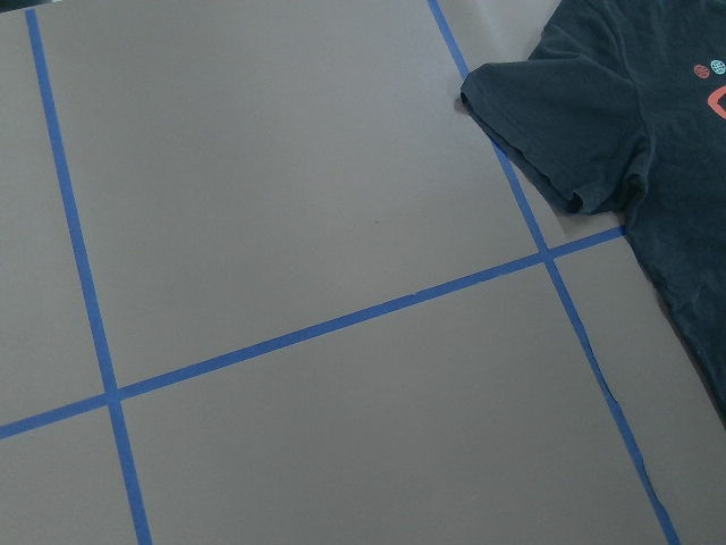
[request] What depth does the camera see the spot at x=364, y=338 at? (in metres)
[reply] 0.463
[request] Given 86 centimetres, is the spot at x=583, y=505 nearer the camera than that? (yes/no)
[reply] yes
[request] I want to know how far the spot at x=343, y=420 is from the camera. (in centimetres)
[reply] 44.3
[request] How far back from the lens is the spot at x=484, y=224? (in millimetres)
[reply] 502
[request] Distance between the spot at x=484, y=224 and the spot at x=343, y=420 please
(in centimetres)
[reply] 22.4
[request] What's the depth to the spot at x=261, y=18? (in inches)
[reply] 21.3
